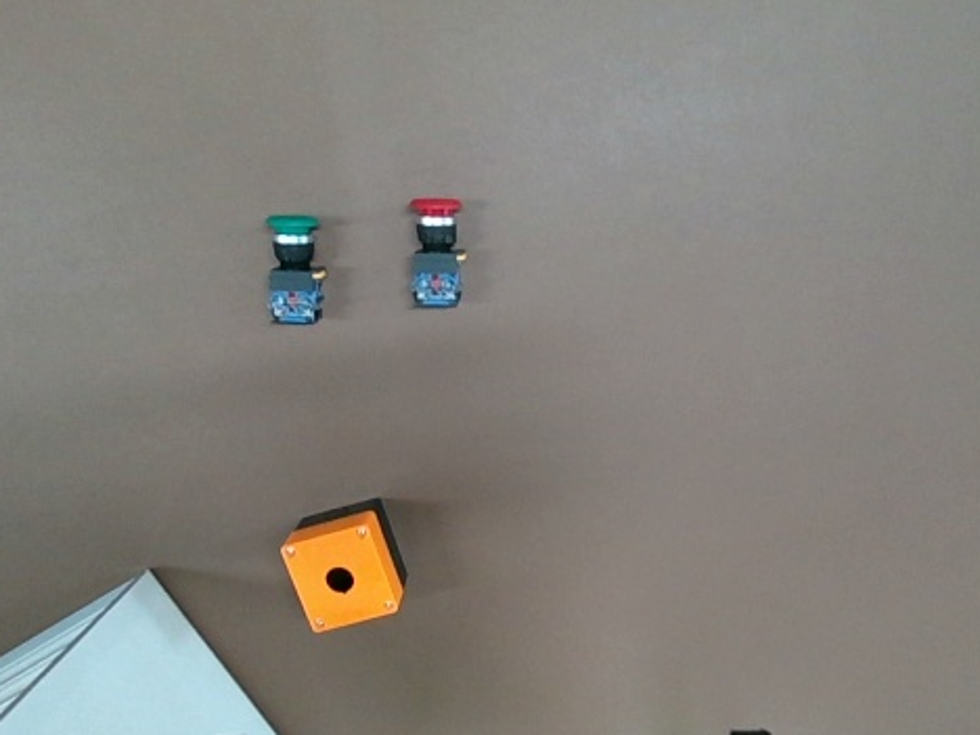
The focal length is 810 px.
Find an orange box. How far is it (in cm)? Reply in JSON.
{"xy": [342, 555], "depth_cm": 62.9}
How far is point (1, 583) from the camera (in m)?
0.692
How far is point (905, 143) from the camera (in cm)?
60.7
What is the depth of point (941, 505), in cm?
69.5
